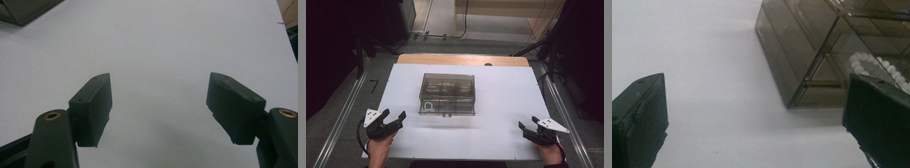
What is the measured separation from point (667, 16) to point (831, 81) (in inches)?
8.17

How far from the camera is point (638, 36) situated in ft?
0.838

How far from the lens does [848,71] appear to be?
177 mm

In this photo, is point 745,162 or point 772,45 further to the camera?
point 772,45

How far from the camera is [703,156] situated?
0.183 metres

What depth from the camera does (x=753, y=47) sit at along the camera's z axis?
0.294 m

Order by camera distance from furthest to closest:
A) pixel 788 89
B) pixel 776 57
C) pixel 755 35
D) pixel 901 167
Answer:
pixel 755 35, pixel 776 57, pixel 788 89, pixel 901 167

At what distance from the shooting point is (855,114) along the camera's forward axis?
97 mm

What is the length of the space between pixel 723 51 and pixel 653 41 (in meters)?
0.078

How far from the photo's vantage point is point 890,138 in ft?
0.269

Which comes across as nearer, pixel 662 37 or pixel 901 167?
pixel 901 167

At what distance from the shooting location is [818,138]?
0.227 m

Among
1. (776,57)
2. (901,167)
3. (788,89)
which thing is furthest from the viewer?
(776,57)

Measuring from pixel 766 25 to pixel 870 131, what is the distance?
0.215 meters

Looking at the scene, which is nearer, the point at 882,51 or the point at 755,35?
the point at 882,51

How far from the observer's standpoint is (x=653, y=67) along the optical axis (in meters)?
0.231

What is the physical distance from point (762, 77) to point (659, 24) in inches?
5.44

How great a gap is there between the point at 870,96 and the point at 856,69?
86mm

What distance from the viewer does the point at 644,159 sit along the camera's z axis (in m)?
0.071

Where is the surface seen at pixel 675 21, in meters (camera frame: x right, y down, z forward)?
(-0.105, -0.076, 0.291)

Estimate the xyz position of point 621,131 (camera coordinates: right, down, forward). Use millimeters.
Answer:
(-36, 12, 60)

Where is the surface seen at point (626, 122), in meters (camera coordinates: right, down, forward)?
(-0.036, 0.010, 0.061)

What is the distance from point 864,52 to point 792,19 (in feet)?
0.280
